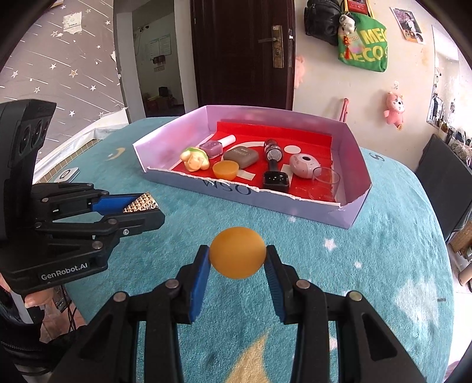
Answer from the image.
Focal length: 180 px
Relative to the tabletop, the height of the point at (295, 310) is 3.1 inches.
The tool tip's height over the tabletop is 1.6 inches.
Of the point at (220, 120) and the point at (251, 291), the point at (220, 120) is higher.
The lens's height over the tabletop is 6.1 inches.
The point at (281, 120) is 1.7 inches above the tabletop.
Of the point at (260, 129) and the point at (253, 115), the point at (253, 115) is higher.
